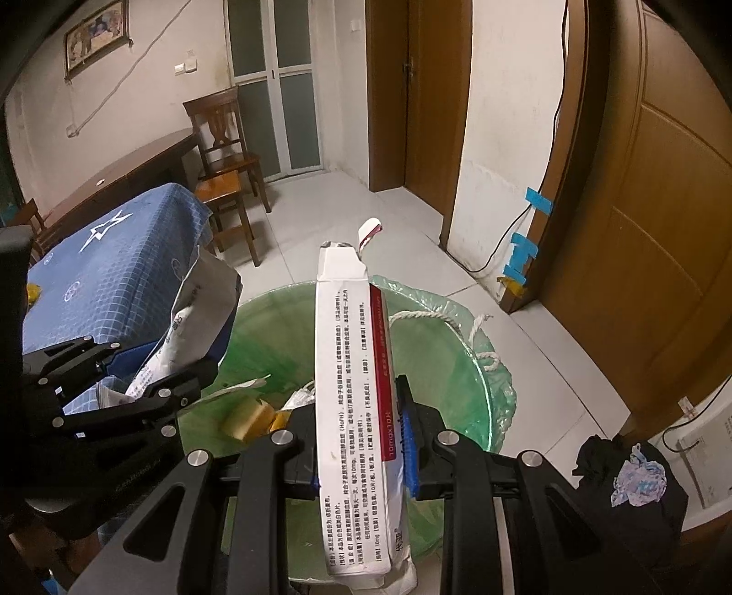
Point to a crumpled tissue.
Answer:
(639, 472)

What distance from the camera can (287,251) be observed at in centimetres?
158.0

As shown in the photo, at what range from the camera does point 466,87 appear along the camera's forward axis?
2.756ft

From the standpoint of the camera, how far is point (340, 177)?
2.272 meters

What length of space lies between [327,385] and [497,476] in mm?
59

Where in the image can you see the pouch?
[197,316]

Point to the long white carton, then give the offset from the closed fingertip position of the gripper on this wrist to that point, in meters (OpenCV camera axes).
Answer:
[355, 407], offset (-0.005, -0.007, -0.047)

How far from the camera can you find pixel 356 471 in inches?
2.85

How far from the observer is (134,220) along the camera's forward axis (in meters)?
0.366

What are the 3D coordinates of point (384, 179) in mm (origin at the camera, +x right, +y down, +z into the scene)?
(132, -1028, 2012)

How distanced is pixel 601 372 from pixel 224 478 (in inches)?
59.51

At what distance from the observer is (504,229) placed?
1.046m

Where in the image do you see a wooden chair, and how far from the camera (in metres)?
[223,151], 1.763 metres

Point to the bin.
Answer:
[484, 366]

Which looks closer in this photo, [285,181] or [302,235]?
[302,235]

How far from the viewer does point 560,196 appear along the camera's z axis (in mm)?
753

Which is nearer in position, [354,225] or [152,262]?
[152,262]

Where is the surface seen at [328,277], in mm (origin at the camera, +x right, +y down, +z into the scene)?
(-14, -13, 103)

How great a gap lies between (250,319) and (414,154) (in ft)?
6.495

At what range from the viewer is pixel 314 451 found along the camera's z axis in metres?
0.077

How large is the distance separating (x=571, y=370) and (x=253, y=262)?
176.3 cm

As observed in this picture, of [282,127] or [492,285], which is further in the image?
[282,127]
